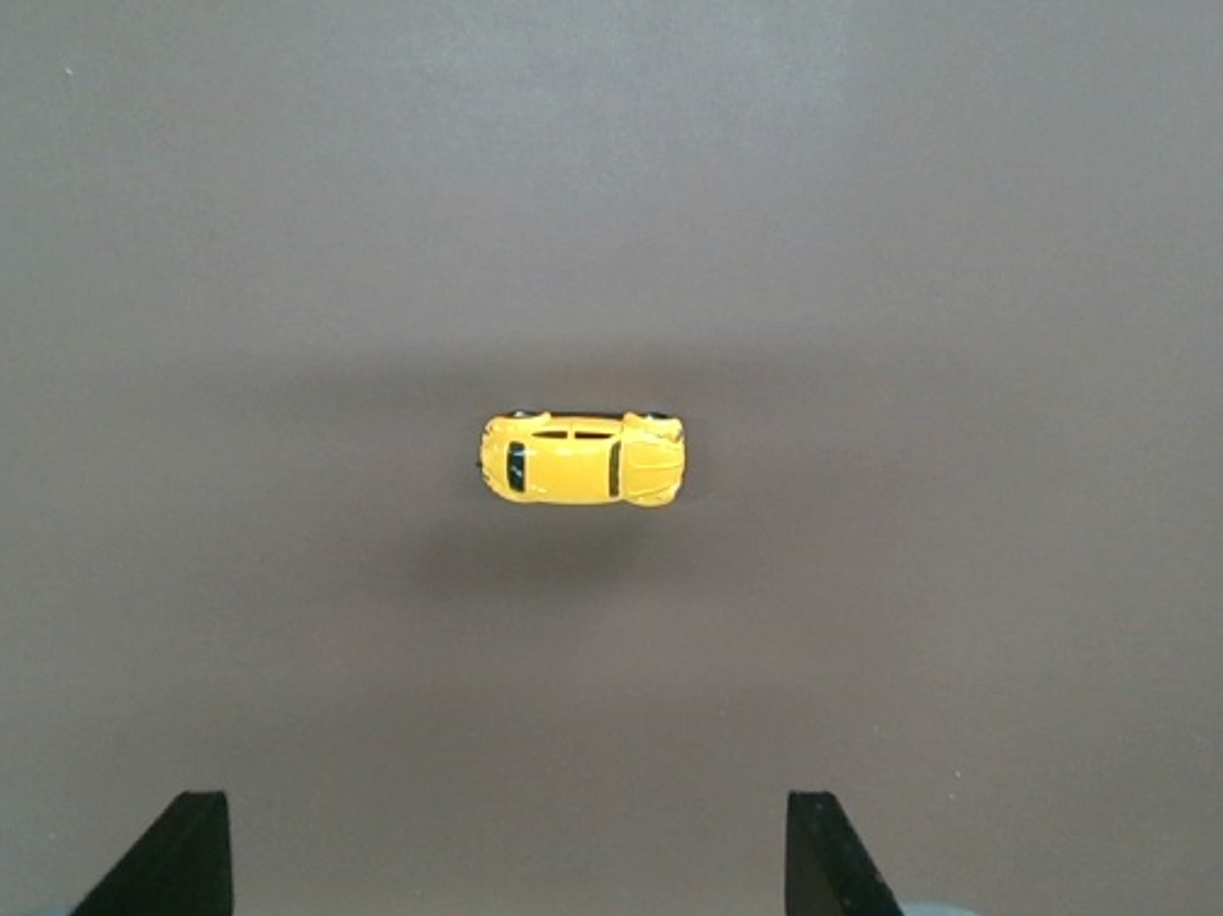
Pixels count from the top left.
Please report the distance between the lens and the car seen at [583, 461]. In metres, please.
around 0.470m
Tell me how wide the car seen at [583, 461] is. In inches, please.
around 1.8in
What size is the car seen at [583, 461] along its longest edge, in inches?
around 4.1in
